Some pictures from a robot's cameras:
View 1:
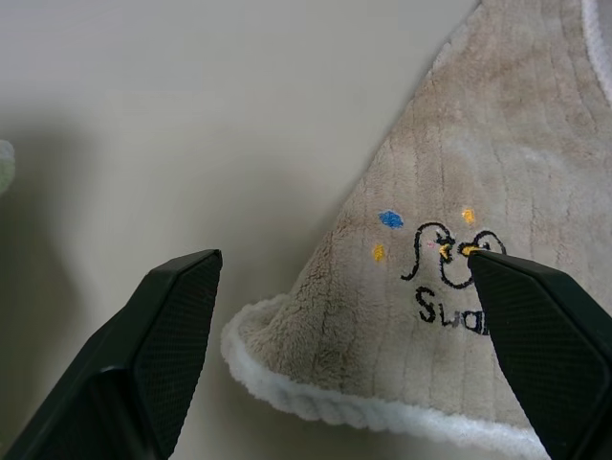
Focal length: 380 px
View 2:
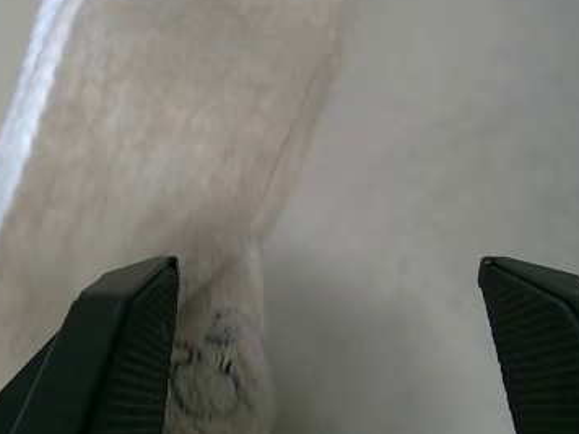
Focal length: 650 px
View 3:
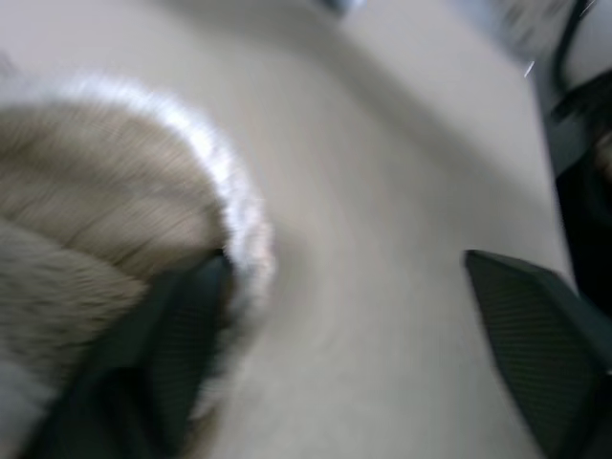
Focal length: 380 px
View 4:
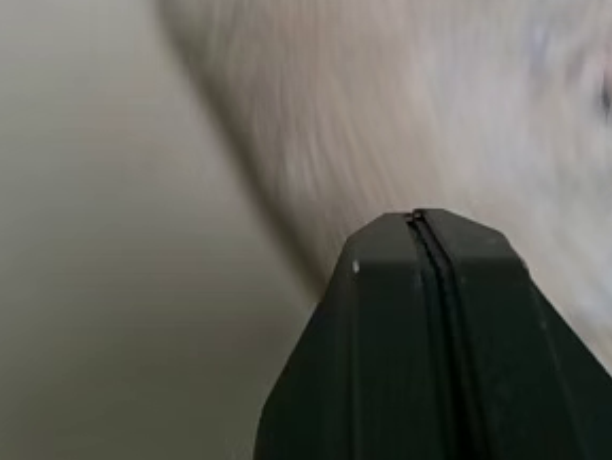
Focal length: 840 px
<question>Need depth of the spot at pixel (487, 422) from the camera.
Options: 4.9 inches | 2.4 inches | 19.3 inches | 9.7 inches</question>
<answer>2.4 inches</answer>
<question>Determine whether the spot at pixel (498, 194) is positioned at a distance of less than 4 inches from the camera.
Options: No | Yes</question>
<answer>No</answer>
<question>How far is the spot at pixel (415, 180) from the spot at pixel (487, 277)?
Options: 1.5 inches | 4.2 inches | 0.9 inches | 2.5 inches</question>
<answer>2.5 inches</answer>
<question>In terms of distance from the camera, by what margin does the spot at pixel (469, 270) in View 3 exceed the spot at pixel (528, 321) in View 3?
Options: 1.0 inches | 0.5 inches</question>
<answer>1.0 inches</answer>
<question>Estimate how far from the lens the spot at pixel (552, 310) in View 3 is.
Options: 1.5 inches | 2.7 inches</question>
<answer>2.7 inches</answer>
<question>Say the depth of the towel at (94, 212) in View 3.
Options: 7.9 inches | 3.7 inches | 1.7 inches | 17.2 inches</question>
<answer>3.7 inches</answer>
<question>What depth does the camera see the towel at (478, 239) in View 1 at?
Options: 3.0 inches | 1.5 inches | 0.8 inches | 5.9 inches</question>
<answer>5.9 inches</answer>
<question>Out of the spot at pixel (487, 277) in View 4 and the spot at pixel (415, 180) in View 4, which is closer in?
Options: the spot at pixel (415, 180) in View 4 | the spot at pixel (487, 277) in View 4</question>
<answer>the spot at pixel (487, 277) in View 4</answer>
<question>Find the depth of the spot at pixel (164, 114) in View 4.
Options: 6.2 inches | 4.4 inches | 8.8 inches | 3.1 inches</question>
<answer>6.2 inches</answer>
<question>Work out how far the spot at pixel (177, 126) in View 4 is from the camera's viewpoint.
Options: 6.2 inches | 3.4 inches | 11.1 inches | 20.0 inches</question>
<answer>6.2 inches</answer>
